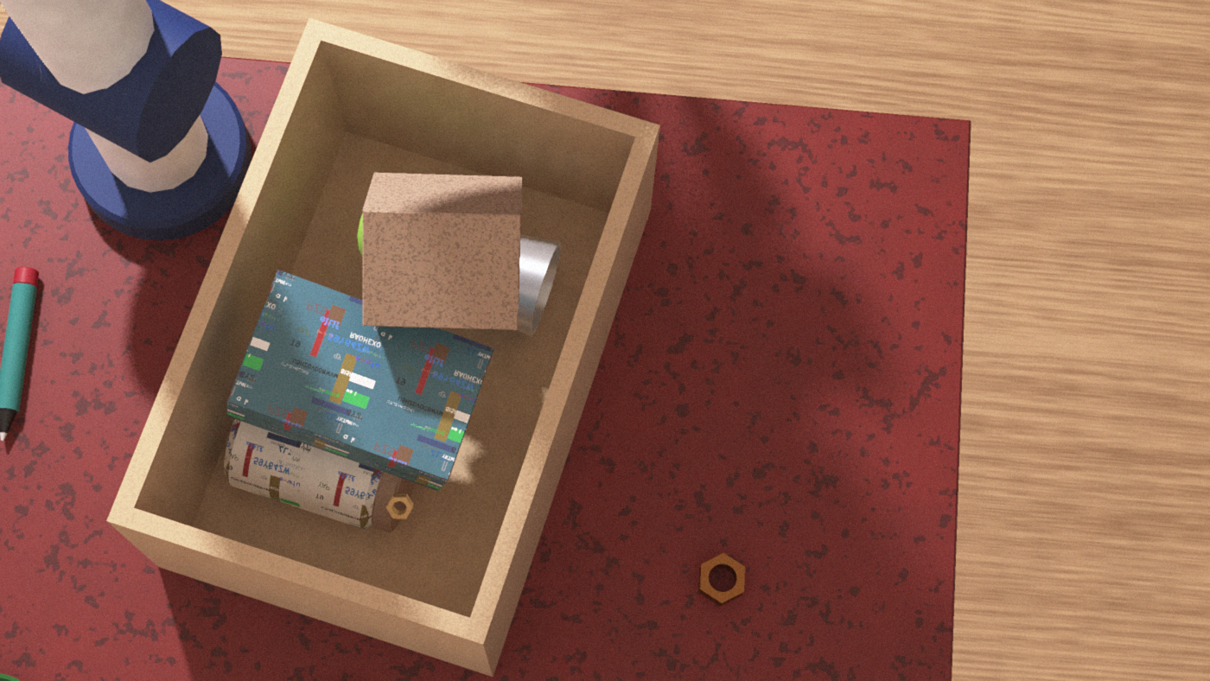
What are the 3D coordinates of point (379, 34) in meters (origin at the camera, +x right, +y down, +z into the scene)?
(-0.293, -0.399, 2.588)

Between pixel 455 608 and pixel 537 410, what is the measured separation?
0.530ft

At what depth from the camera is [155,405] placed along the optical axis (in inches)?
52.03

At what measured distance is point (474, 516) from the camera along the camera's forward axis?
1474 millimetres

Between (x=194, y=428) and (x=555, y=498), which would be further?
(x=555, y=498)

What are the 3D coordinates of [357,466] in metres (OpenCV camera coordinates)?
(-0.174, 0.089, 1.400)

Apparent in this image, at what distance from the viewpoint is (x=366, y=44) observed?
4.590 ft

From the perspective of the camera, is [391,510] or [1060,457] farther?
[1060,457]

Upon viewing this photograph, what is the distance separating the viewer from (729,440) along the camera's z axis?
1497 mm

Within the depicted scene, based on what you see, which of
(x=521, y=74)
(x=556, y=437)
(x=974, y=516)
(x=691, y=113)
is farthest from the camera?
(x=521, y=74)

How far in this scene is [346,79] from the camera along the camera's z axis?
145.4 centimetres

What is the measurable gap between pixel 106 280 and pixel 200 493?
19.1 cm

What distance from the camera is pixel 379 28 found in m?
2.590

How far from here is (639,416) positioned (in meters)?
1.501

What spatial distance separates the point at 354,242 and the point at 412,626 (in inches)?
13.90

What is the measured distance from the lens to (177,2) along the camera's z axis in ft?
8.516

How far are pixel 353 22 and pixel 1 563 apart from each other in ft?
4.183
